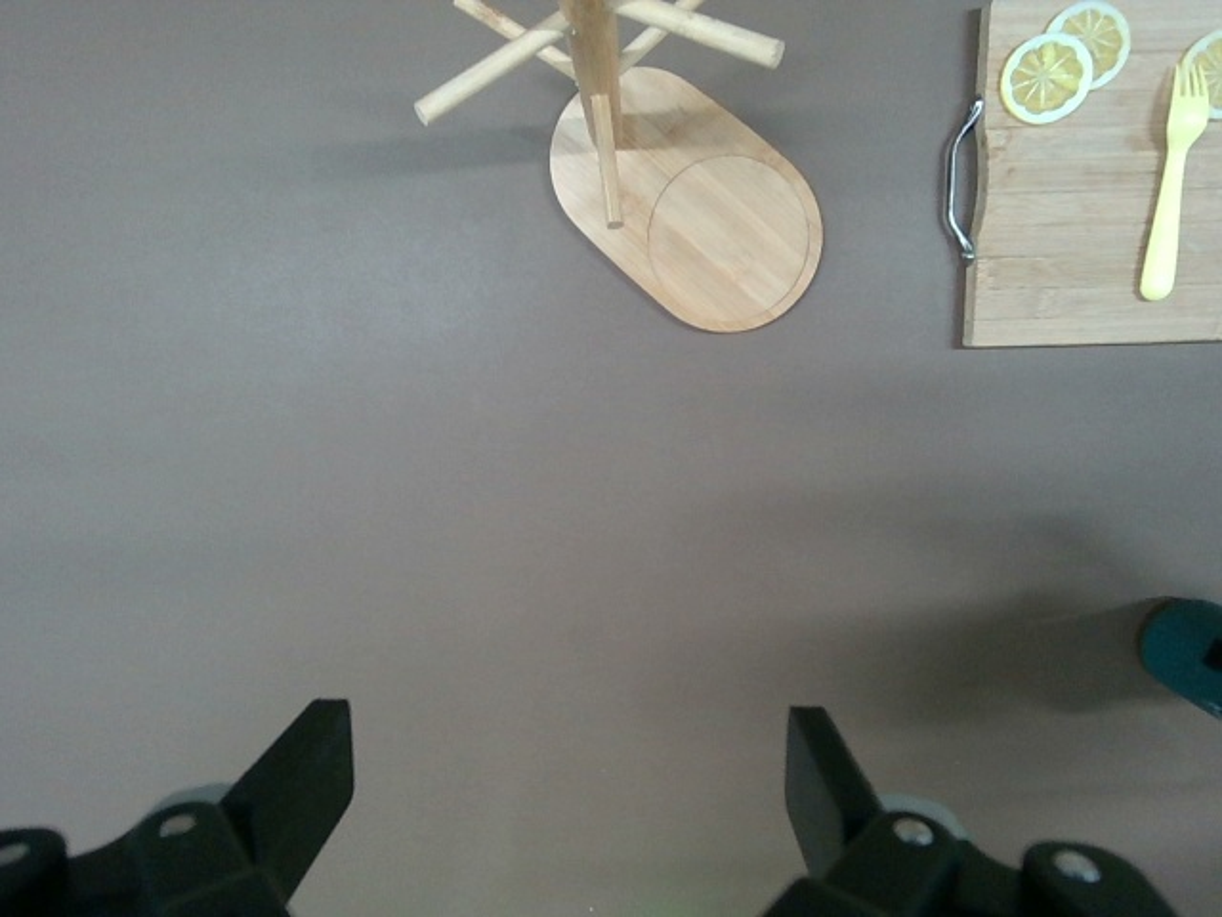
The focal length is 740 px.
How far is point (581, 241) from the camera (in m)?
0.556
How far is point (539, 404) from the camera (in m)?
0.579
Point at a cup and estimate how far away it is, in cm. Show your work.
Pixel: (1186, 656)
Edges: (1179, 598), (1179, 696)
Size in pixels = 696 - 598 = 98 px
Actual size ~ 7.8 cm
Depth = focal length * actual size / size in pixels = 740 * 7.8 / 98 = 58.9 cm
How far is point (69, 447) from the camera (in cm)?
59.1
